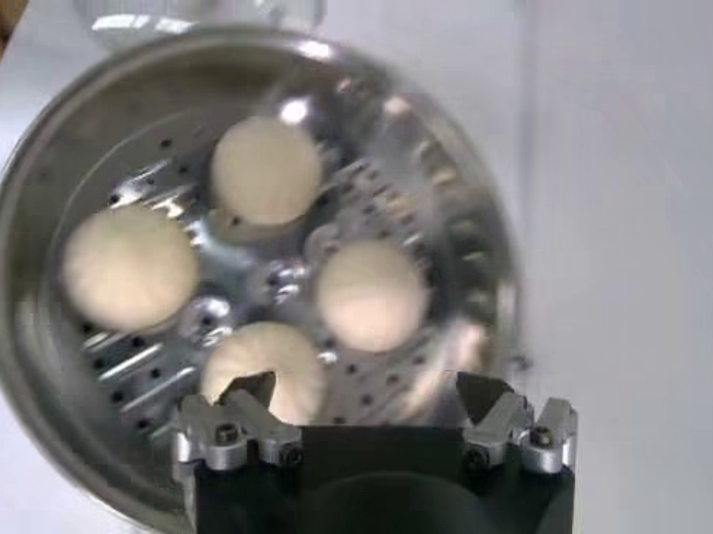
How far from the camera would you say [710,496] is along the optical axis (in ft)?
1.846

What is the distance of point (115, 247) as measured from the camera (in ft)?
0.874

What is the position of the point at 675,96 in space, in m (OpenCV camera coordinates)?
(0.500, -0.267, 0.752)

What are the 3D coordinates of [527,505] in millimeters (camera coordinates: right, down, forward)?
(48, 67, 133)

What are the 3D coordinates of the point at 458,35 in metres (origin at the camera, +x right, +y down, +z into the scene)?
(0.138, -0.316, 0.651)

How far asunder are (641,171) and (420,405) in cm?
54.9

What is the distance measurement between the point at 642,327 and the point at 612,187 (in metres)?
0.191

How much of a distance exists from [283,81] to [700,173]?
68.1 cm

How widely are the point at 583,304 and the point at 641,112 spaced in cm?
33.9

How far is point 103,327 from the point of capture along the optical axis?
28.6 centimetres

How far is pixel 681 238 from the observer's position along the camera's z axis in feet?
2.195

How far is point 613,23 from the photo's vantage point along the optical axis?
29.68 inches

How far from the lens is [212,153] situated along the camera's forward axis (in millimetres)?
348

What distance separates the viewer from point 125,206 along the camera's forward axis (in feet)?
0.949

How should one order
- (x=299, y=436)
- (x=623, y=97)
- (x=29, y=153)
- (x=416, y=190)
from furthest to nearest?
(x=623, y=97) > (x=416, y=190) > (x=29, y=153) > (x=299, y=436)

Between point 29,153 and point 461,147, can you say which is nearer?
point 29,153

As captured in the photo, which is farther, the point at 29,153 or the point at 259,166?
the point at 259,166

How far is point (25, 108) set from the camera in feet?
1.516

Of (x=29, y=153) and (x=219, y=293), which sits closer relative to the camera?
(x=29, y=153)

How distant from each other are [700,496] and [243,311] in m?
0.584

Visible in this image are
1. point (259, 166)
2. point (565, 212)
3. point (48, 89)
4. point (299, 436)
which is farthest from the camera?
point (565, 212)

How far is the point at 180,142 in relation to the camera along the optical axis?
34.3 centimetres

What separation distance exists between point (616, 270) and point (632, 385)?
0.472 feet
